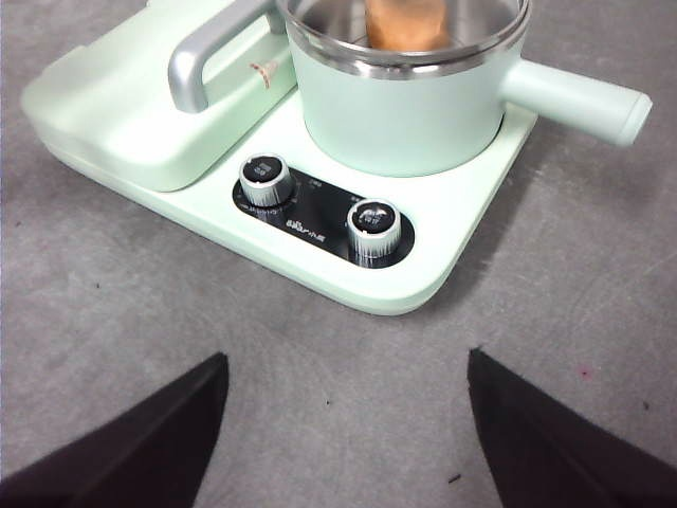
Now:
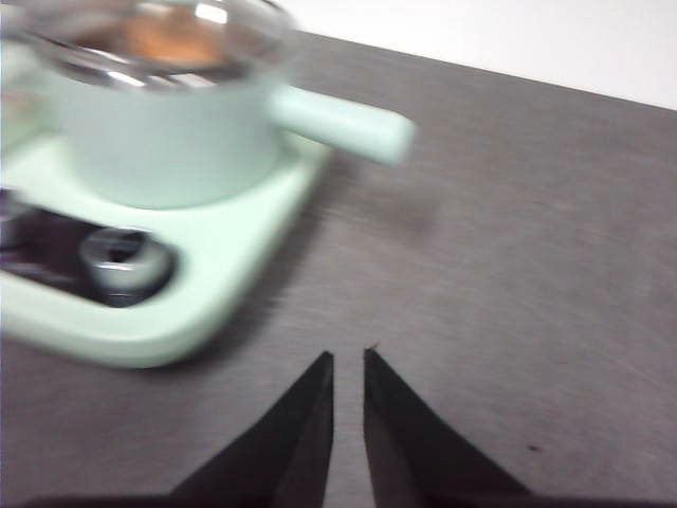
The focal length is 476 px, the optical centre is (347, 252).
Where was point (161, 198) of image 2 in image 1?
[393, 170]
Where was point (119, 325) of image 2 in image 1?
[369, 283]
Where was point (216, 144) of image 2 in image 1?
[447, 124]
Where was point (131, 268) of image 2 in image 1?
[380, 236]
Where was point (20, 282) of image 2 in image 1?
[294, 240]
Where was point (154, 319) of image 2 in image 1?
[396, 280]
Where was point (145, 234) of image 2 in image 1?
[388, 207]
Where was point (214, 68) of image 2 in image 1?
[459, 57]
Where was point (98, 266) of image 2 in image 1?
[355, 234]
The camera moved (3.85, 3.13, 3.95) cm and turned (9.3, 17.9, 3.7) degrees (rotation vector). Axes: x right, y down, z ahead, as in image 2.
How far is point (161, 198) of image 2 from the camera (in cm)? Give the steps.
Match in image 1: (393, 170)
Lens distortion: small
With the camera's turn undone = (393, 170) rotated by (-9.3, -17.9, -3.7) degrees = (240, 250)
Disparity in x = 240 - 161 = 79 px
Pixels from centre = 240 - 347 = -107 px
Depth = (focal length * move right - pixels from centre * move ahead) / disparity = (476 * 3.85 - (-107) * 3.95) / 79 = (1832.6 - (-422.65)) / 79 = 2255.25 / 79 = 28.5 cm
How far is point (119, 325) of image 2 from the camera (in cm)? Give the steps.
Match in image 1: (369, 283)
Lens distortion: small
With the camera's turn undone = (369, 283) rotated by (-9.3, -17.9, -3.7) degrees = (220, 369)
Disparity in x = 220 - 119 = 101 px
Pixels from centre = 220 - 347 = -127 px
Depth = (focal length * move right - pixels from centre * move ahead) / disparity = (476 * 3.85 - (-127) * 3.95) / 101 = (1832.6 - (-501.65)) / 101 = 2334.25 / 101 = 23.1 cm
